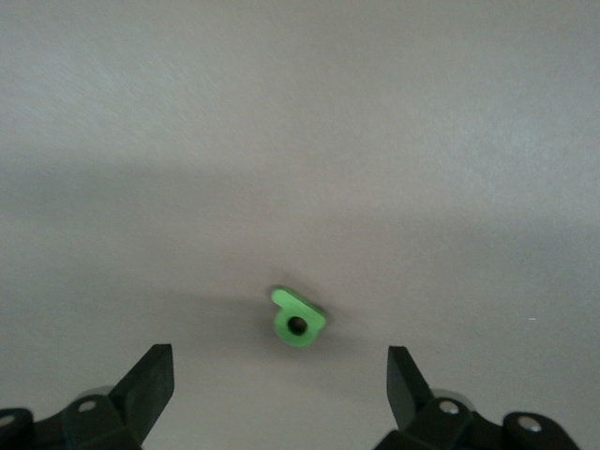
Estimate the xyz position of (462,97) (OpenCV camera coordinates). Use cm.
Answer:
(8.0, -6.6, 18.0)

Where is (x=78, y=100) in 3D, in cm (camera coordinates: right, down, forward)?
(-11.6, -6.6, 18.6)

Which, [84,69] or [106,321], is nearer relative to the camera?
[84,69]

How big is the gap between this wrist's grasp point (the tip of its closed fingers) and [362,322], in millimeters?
58

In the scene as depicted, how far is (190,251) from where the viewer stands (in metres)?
0.198

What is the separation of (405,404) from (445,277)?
0.296 feet

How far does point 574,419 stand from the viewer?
0.678 ft

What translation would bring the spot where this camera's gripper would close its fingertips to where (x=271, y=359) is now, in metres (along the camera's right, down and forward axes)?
(-0.008, 0.012, 0.042)

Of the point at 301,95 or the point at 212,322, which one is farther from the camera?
the point at 212,322

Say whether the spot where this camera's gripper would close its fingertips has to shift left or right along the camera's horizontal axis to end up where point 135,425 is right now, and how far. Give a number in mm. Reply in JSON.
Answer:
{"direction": "left", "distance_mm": 44}

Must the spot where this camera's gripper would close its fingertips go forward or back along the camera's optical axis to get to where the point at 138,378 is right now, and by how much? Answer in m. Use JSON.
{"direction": "back", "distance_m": 0.043}

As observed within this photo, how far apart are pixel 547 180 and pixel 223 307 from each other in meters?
0.184

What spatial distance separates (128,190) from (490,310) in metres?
0.206

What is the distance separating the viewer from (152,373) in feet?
0.426

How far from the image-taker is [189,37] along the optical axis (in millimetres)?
180

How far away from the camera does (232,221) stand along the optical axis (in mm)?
194

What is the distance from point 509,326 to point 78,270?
241 millimetres

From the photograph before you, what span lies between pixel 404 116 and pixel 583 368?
0.566 ft

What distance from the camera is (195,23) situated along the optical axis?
0.586ft

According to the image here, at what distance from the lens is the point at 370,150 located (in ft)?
0.610

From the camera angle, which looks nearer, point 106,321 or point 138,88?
point 138,88

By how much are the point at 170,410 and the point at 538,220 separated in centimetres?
23.2

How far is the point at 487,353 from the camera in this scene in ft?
0.662

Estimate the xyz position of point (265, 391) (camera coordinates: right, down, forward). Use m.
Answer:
(-0.022, 0.094, 0.210)

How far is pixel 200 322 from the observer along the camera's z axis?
20.4 centimetres
